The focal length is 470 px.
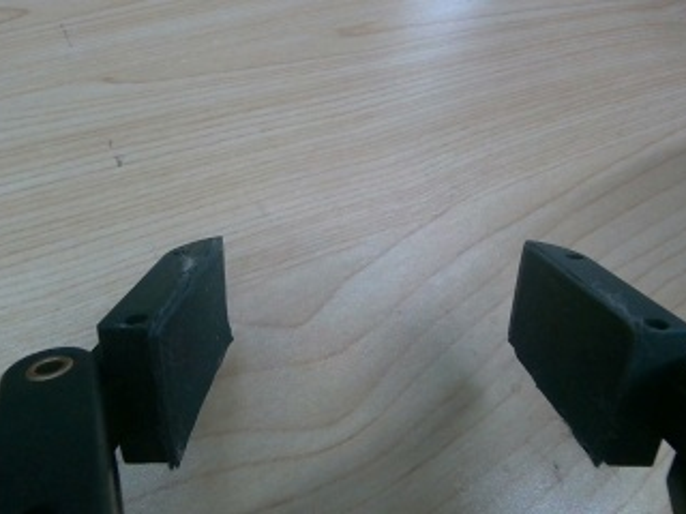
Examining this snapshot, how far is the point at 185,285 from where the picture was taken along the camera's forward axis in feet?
0.25

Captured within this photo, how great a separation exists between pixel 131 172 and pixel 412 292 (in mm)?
90

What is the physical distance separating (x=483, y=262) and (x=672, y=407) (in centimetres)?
6.9

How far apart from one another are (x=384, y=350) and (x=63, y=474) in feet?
0.26

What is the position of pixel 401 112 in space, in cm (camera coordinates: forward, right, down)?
(16.6, 2.1, -5.1)

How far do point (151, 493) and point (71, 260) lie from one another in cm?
6.3

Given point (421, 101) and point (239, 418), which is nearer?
point (239, 418)

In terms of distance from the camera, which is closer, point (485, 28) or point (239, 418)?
point (239, 418)

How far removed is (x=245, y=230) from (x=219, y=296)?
0.141ft

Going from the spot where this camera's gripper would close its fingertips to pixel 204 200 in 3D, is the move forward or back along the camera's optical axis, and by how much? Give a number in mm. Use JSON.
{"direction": "forward", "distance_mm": 21}

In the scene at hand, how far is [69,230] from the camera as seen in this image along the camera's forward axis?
12.4cm

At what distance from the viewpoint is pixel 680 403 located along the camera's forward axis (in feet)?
0.22

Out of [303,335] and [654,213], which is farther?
[654,213]

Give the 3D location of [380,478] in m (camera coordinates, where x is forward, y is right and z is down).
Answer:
(0.100, 0.008, 0.048)

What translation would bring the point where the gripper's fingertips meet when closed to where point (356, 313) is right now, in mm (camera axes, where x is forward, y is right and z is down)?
(7, -2, 7)

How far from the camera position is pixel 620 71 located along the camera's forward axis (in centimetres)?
19.6

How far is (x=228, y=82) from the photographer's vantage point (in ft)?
0.54

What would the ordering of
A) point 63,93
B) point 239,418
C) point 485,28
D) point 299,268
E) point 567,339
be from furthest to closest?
point 485,28, point 63,93, point 299,268, point 239,418, point 567,339

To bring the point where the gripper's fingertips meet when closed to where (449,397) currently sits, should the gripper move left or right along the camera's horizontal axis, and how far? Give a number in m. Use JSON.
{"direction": "right", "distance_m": 0.019}

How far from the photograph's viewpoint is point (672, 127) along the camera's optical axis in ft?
0.59

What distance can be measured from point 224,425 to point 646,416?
80 millimetres

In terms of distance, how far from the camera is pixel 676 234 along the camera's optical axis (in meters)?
0.15

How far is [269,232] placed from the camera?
0.13 m

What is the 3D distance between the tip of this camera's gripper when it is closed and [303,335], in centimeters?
2.0

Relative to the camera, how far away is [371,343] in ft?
0.38

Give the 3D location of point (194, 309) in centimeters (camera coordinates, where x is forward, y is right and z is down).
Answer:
(7.6, -2.5, 0.9)

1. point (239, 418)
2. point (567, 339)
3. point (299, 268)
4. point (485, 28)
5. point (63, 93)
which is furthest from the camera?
point (485, 28)
